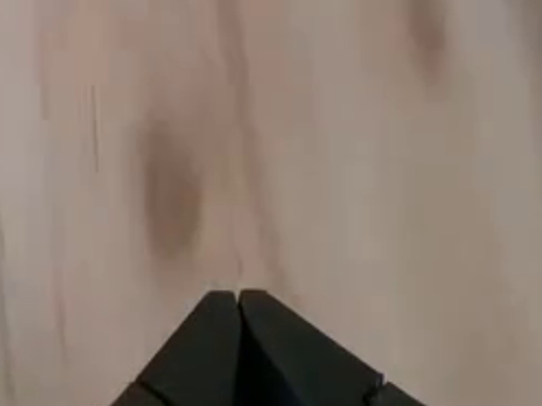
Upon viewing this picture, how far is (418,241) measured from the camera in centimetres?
22.9

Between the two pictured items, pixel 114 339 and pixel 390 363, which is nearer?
pixel 114 339

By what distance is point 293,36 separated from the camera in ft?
0.716

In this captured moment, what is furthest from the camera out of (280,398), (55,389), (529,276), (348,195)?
(529,276)

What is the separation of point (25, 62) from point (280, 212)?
8.1cm

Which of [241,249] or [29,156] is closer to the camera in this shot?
[29,156]

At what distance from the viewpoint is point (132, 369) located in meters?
0.174

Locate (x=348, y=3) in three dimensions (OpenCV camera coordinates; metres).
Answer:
(0.024, -0.064, 0.231)

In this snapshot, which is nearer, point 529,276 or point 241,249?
point 241,249

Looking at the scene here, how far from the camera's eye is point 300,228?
0.679 feet

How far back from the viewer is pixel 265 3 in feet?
0.706

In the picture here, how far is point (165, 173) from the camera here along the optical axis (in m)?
0.188

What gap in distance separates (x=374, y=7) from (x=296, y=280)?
0.096m

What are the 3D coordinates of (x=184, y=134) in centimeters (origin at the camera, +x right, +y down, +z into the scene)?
(-2.4, -1.9, 19.3)

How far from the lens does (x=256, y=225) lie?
0.656 ft

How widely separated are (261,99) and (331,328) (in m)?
0.069

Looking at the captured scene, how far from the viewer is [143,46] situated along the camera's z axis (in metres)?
0.191

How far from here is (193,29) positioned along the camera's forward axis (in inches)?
7.89

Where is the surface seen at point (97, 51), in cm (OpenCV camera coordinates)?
(-4.7, -4.0, 18.4)

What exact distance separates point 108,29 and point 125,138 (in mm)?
30

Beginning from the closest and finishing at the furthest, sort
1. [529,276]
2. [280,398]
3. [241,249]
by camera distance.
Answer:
[280,398] → [241,249] → [529,276]

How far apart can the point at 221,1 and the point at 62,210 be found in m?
0.080

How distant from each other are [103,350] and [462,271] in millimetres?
121
